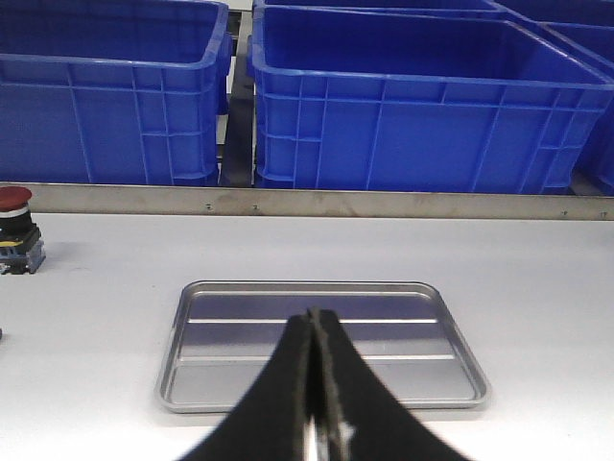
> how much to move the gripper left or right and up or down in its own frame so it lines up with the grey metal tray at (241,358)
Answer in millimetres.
You'd move 53 millimetres left and 156 millimetres down.
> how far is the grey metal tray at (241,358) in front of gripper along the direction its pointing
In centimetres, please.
20.4 centimetres or so.
